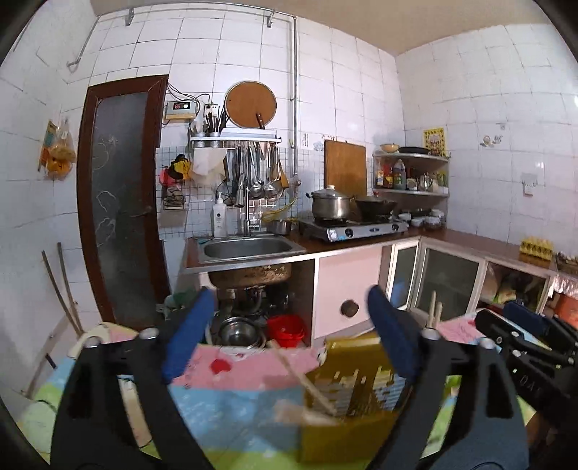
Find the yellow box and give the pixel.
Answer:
[346, 426]

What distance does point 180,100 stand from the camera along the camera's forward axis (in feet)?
3.778

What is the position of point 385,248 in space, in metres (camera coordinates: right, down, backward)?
(0.632, 0.122, -1.360)

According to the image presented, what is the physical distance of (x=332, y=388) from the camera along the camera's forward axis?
21.0cm

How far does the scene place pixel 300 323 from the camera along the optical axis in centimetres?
125.0

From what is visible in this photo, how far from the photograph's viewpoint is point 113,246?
1.170 m

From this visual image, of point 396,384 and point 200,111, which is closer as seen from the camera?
point 396,384

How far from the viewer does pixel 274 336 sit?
1.193 metres

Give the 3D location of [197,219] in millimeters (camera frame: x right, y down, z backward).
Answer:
(-592, -69, -1368)

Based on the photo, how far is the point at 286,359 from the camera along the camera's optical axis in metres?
0.358

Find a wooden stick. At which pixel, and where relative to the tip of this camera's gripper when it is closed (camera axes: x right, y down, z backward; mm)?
[307,382], offset (21, 135, -76)

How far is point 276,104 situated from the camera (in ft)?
4.673

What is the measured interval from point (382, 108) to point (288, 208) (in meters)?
1.454

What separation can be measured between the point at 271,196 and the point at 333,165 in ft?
1.935

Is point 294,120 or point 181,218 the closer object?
point 181,218

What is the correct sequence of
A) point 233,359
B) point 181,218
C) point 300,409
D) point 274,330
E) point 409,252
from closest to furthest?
point 300,409 → point 233,359 → point 274,330 → point 181,218 → point 409,252

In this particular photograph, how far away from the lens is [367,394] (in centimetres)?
20.4

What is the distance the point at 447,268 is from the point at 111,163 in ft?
7.763

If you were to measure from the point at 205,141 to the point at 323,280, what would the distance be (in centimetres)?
107.4
